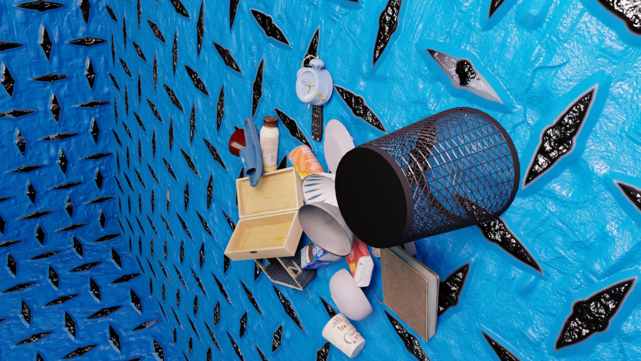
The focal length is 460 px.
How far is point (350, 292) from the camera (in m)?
1.11
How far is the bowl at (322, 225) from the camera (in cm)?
102.9
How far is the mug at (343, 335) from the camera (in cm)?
125.2
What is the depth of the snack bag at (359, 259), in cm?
110.4
